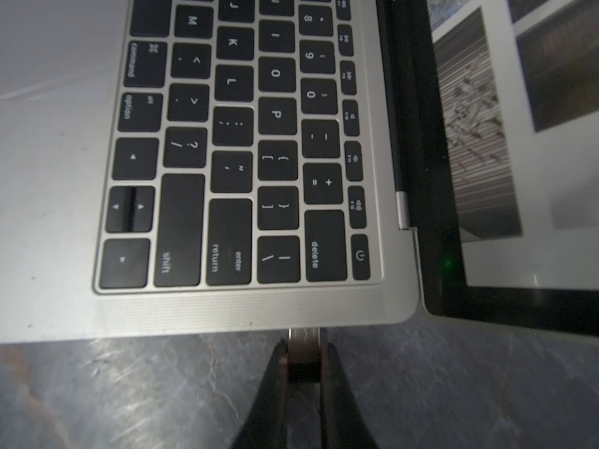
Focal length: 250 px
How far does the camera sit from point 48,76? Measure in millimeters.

Looks like 94 mm.

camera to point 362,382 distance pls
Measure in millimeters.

The camera is 101 mm from point 362,382.

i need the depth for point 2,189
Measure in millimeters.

That's 88 mm.

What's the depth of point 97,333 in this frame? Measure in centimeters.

Around 8.5 cm.

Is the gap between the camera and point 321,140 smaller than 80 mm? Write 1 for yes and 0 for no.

0

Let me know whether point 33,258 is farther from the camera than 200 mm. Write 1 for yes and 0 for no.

0

